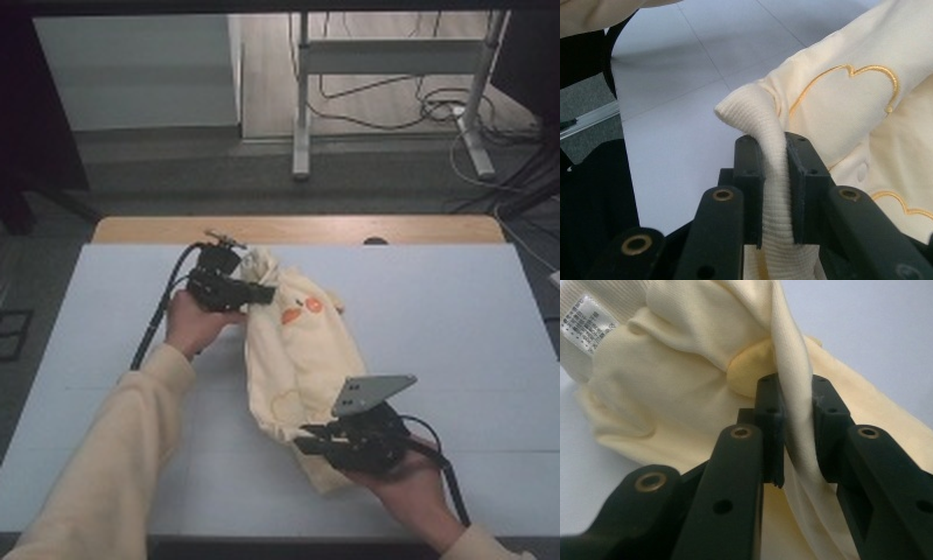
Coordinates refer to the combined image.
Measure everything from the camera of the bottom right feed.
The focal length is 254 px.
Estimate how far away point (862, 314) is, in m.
0.279
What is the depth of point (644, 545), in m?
0.049
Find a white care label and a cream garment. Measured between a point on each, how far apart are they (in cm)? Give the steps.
White care label: pixel (586, 323), depth ≈ 11.5 cm
Cream garment: pixel (671, 368), depth ≈ 12.2 cm
Offset across the image ≈ 4.1 cm
Depth offset = 12.2 − 11.5 = 0.7 cm
Total distance = √(offset across the image² + depth offset²) = √(4.1² + 0.7²) = 4.2 cm
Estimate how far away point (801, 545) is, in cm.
16.7
